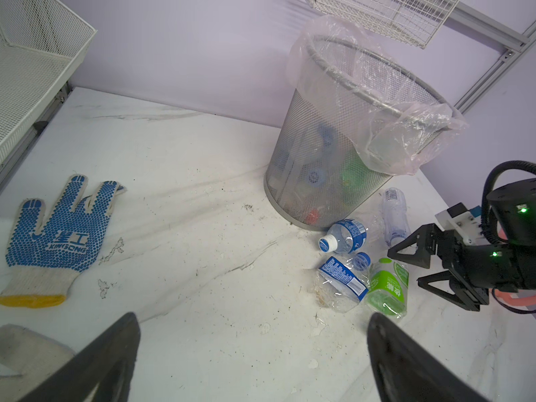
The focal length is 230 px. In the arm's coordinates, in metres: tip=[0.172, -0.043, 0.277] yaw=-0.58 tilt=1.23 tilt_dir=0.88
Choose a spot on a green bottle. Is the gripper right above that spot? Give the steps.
Green bottle: pixel (385, 297)
Going straight down, the gripper lands at: (192, 391)
Gap right in the picture ≈ 0.305 m
Gap up in the picture ≈ 0.117 m
Picture right, in the arm's axes = (cos(yaw), sin(yaw)) = (cos(-0.58), sin(-0.58)) = (0.836, -0.548)
Picture up, in the arm's axes = (-sin(yaw), cos(yaw)) = (0.548, 0.836)
Move = gap right × picture right + gap up × picture up = 0.305 × (0.836, -0.548) + 0.117 × (0.548, 0.836) = (0.319, -0.069) m
New position = tip + move = (0.172, -0.043) + (0.319, -0.069) = (0.491, -0.112) m
Distance to move = √(0.319² + (-0.069)²) = 0.326 m
Lined up (within 0.02 m)? 0.326 ≥ 0.02, so no
